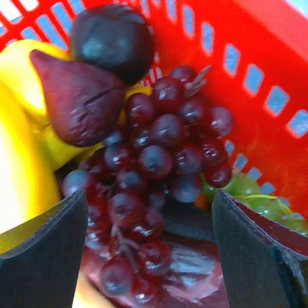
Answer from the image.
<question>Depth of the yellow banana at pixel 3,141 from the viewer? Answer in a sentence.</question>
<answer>That's 16.8 cm.</answer>
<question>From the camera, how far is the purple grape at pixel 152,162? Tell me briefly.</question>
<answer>Roughly 16.8 cm.</answer>
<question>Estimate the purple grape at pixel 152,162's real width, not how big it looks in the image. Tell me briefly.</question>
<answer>2.1 cm wide.</answer>
